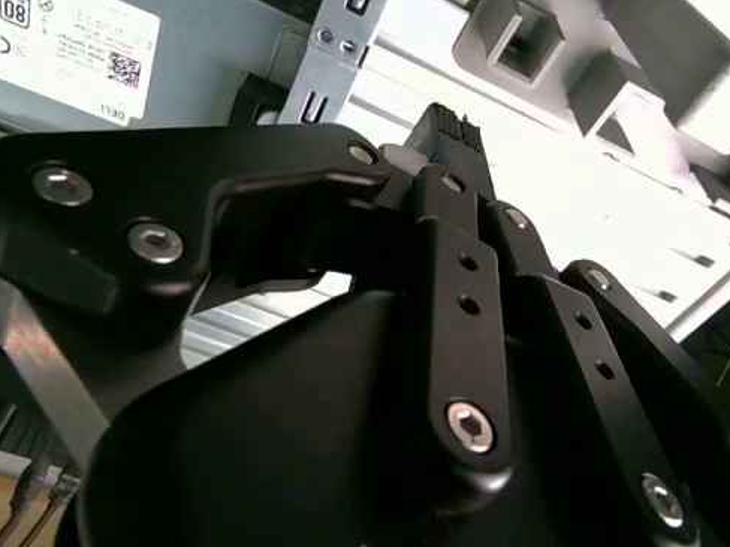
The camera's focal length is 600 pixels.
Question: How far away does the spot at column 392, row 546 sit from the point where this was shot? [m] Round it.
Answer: 0.06 metres

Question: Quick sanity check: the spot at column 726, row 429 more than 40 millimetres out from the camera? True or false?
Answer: true

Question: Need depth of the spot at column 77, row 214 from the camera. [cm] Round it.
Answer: 8 centimetres

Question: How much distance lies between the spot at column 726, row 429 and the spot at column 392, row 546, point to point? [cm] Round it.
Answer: 7 centimetres

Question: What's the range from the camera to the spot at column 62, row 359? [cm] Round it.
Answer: 7 centimetres

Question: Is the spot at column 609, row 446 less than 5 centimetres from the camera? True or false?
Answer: false

